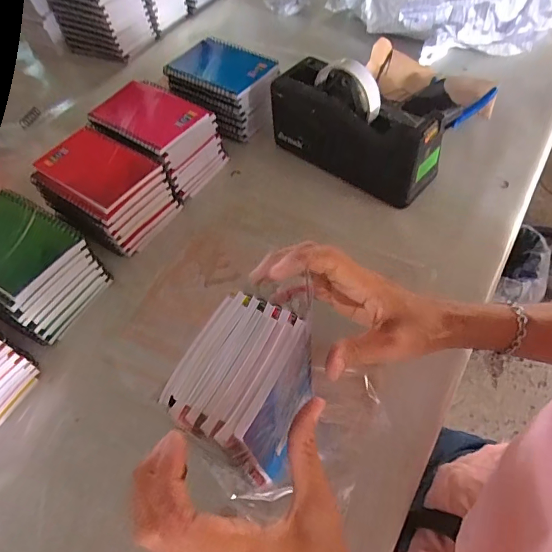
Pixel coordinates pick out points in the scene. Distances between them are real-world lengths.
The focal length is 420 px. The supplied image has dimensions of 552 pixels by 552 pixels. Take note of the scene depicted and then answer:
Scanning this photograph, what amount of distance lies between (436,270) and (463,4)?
1.317ft

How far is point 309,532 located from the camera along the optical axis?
0.752ft

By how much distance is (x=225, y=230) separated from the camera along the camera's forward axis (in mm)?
487

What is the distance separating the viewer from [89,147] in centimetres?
47.8

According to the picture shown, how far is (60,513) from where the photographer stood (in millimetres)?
332

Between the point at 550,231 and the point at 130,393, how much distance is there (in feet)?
4.622

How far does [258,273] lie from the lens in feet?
0.997

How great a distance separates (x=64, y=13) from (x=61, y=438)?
653 mm

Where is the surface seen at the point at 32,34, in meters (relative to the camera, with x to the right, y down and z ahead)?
(-0.407, -0.403, 0.705)

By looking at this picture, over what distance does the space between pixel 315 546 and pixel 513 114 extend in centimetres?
56.9

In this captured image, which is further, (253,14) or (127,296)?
(253,14)

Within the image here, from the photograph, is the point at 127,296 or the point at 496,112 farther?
the point at 496,112

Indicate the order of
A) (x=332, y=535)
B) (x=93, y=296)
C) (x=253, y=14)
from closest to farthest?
(x=332, y=535) → (x=93, y=296) → (x=253, y=14)

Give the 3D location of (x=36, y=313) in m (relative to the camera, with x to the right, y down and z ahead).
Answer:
(-0.225, 0.035, 0.396)

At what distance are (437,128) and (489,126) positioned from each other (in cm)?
16.3

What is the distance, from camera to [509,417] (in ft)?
3.503

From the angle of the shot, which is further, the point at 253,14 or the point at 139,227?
the point at 253,14

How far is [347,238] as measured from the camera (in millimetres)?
472

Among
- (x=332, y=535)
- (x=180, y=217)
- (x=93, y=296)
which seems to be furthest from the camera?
(x=180, y=217)

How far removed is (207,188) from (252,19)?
0.402m

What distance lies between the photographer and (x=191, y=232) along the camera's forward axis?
489mm

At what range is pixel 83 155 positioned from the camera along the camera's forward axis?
47.2cm

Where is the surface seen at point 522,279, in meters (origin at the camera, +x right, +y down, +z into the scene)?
(0.557, 0.008, 0.955)
